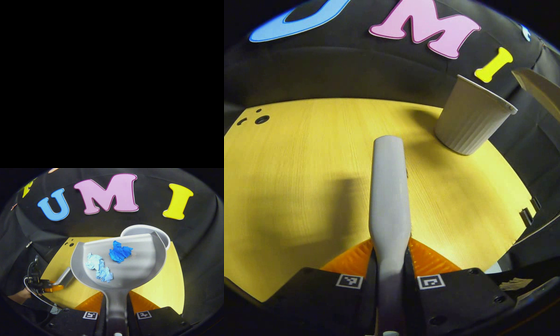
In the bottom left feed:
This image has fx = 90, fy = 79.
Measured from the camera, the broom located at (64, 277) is 13.4 inches away.
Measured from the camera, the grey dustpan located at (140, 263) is 6.6 inches away.
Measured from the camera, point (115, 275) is 6.6 inches away.
